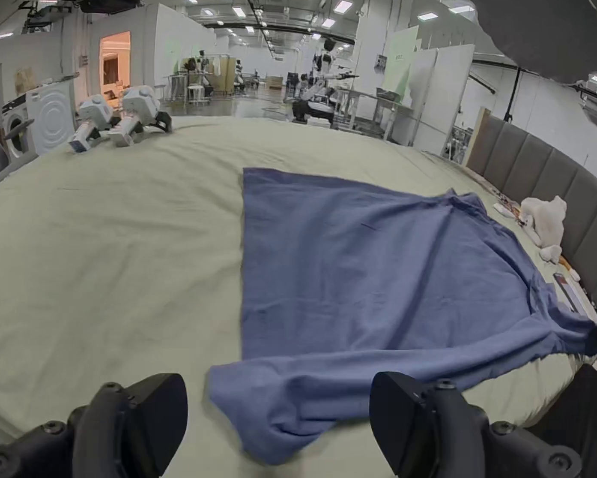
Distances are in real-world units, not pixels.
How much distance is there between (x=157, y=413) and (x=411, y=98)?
4344 mm

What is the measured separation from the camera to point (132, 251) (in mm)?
234

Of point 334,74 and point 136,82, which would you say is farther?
point 136,82

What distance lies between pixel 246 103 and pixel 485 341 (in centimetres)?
596.1

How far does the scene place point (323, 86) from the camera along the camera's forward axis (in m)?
3.62

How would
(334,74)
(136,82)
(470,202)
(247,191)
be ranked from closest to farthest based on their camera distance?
1. (247,191)
2. (470,202)
3. (334,74)
4. (136,82)

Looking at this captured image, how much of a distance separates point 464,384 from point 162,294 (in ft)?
0.98

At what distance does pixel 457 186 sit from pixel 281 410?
88.2 centimetres

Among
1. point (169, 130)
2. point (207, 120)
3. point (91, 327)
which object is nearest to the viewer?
point (91, 327)

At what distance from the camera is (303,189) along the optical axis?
41.6cm

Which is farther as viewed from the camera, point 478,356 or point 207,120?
point 207,120

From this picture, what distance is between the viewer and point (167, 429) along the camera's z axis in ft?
0.21

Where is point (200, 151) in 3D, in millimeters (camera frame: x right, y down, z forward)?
(-228, -212, 526)

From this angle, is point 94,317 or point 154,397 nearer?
point 154,397

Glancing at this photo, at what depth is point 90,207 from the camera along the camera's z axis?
0.29m

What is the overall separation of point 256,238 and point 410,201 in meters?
0.33

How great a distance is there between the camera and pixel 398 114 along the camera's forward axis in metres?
3.79

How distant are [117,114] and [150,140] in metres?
0.28

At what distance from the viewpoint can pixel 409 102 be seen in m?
3.22

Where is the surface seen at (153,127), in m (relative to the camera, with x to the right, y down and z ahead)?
(-0.497, -0.410, 0.700)

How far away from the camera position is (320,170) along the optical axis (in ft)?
1.72

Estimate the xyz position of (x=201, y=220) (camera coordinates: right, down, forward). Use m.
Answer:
(-0.126, -0.025, 0.299)

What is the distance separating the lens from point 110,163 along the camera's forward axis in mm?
441
